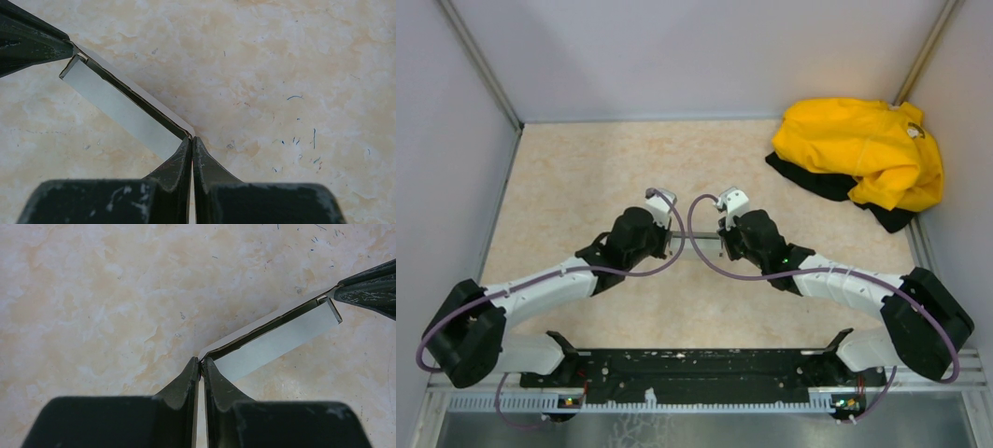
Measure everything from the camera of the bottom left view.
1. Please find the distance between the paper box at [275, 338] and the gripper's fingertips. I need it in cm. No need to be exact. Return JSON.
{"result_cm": 7}
